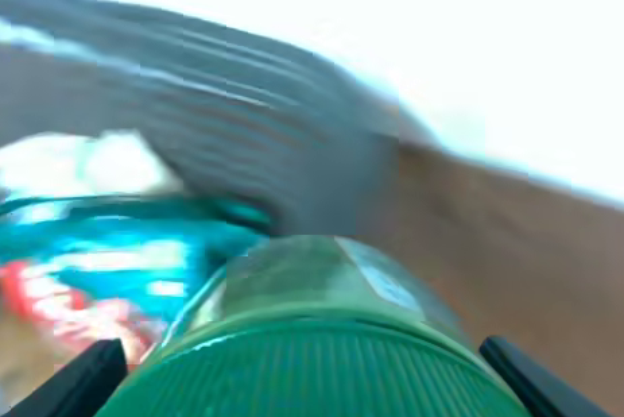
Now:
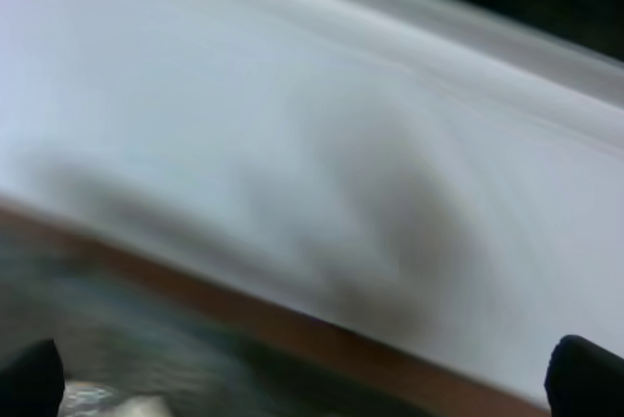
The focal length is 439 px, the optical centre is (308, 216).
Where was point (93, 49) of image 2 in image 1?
out of view
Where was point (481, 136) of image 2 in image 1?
out of view
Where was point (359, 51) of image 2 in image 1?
out of view
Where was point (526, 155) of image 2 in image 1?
out of view
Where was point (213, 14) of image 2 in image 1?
out of view
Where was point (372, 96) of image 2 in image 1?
out of view
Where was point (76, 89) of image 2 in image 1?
out of view
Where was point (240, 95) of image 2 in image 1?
out of view
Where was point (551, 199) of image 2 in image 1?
out of view
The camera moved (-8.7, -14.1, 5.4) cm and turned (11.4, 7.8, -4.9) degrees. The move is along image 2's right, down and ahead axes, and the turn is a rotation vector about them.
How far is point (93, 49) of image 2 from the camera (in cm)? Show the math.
Same point in image 1: out of view, so can't triangulate
Depth ≈ 29.6 cm
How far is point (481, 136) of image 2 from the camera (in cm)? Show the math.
Same point in image 1: out of view, so can't triangulate
Depth ≈ 27.0 cm
